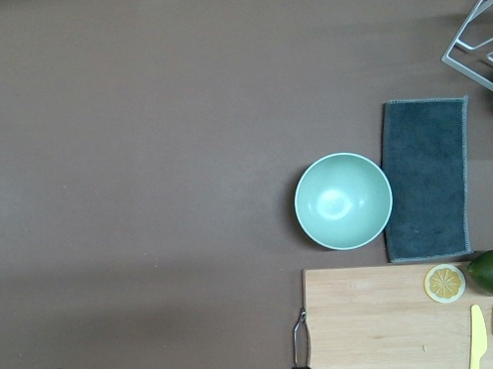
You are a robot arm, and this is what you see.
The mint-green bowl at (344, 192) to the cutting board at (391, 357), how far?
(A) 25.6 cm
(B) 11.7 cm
A
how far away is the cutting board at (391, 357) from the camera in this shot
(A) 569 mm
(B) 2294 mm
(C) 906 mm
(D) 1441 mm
A
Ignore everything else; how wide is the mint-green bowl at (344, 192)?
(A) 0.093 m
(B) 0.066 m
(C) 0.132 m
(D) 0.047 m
C
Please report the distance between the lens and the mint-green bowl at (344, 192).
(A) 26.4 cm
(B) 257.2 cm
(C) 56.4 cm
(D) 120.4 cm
C
